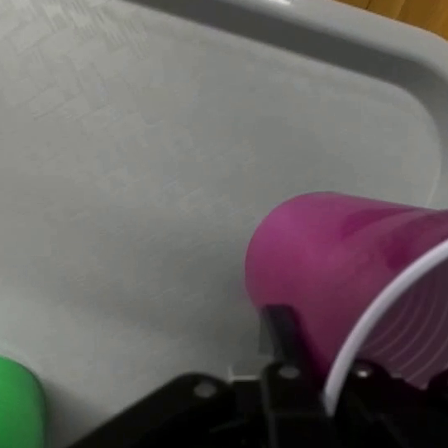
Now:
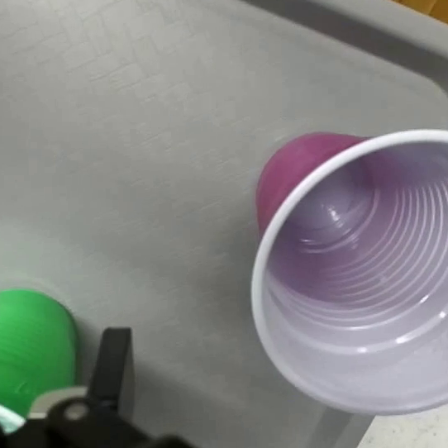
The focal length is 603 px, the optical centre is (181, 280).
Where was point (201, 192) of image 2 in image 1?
[167, 228]
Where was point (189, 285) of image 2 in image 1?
[165, 331]
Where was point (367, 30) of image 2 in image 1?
[327, 40]
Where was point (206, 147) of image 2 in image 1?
[167, 180]
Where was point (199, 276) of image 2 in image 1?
[174, 320]
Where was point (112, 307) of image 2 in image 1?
[82, 364]
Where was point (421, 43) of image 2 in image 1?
[386, 48]
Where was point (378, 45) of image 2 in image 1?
[341, 54]
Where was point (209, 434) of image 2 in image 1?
out of view
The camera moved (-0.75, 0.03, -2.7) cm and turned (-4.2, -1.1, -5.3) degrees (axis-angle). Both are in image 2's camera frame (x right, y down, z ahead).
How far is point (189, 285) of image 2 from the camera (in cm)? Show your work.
In image 1: (165, 331)
Lens distortion: small
Without the rotation = (165, 331) rotated by (4.2, 1.1, 5.3) degrees = (174, 286)
Shift in x = 174 - 189 = -15 px
Pixels from centre = 174 - 181 = -7 px
Depth = (focal length × move right - pixels from centre × move ahead) / shift = (603 × (-0.75) - (-7) × (-2.7)) / (-15) = (-452.25 - 18.9) / (-15) = -471.15 / (-15) = 31.4 cm
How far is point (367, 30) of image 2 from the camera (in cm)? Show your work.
In image 1: (327, 40)
Lens distortion: small
Without the rotation = (327, 40) rotated by (4.2, 1.1, 5.3) degrees = (369, 2)
Shift in y = 2 - 30 = -28 px
Pixels from centre = 2 - 280 = -278 px
Depth = (focal length × move down - pixels from centre × move ahead) / shift = (603 × 0.03 - (-278) × (-2.7)) / (-28) = (18.09 - 750.6) / (-28) = -732.51 / (-28) = 26.2 cm
